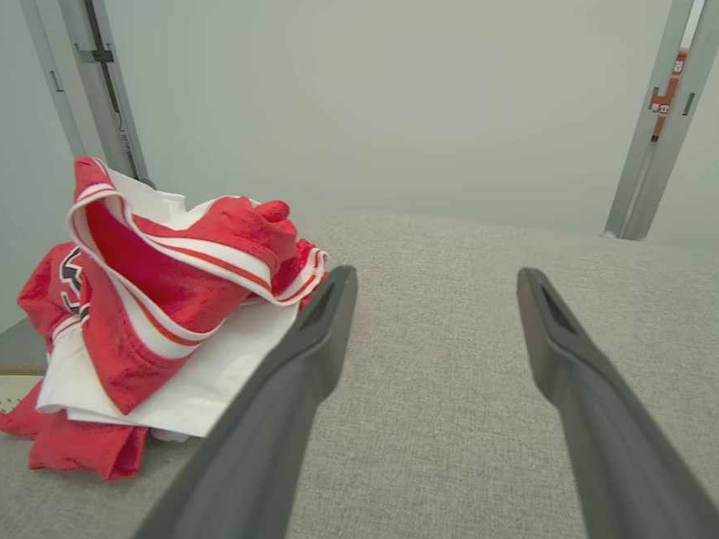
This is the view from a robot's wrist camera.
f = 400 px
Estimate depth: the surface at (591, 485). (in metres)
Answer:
Approx. 0.059 m
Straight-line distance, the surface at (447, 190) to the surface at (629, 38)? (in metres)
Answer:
Approx. 0.381 m
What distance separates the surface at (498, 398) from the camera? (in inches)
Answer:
Approx. 9.5 in
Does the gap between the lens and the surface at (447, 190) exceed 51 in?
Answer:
No
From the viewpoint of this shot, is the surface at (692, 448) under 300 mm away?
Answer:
Yes
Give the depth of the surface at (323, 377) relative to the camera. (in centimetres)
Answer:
Approx. 8.5 cm
